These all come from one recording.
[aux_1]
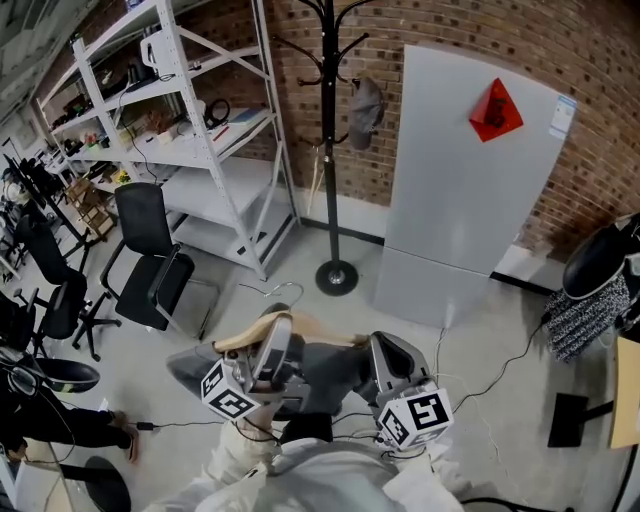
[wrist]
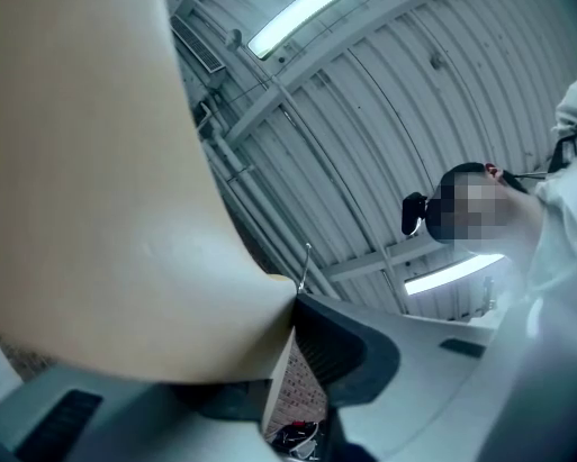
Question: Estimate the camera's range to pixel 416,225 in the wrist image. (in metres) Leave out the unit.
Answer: 0.35

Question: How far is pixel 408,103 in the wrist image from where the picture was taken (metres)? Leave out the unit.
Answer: 1.03

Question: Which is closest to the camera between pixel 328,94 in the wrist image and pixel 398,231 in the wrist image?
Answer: pixel 328,94 in the wrist image

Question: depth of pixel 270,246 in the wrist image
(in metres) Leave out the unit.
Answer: 1.82

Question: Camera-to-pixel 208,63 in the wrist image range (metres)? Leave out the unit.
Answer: 1.07

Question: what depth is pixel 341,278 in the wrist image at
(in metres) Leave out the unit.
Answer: 1.99

